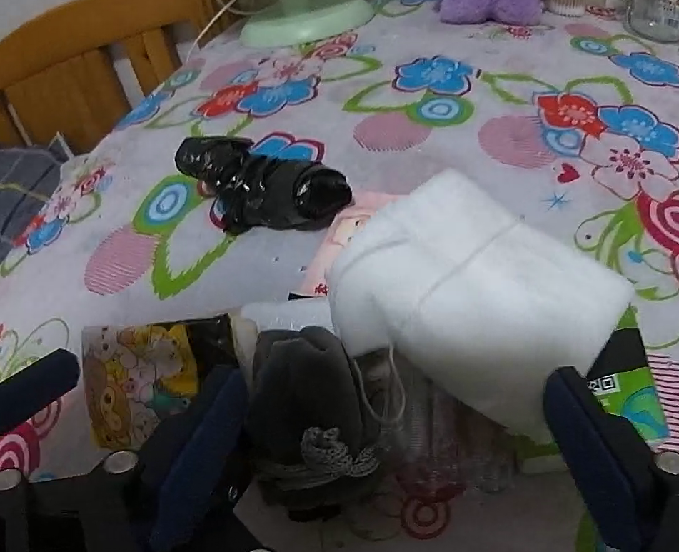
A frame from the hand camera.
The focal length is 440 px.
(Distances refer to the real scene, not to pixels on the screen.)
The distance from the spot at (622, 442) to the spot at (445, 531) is 82 millimeters.
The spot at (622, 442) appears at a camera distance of 69 millimeters.
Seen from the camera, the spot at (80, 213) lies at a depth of 302 millimeters.
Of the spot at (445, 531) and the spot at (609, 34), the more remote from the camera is the spot at (609, 34).
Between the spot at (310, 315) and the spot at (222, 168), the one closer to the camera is the spot at (310, 315).
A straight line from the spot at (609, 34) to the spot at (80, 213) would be 558 millimeters long.
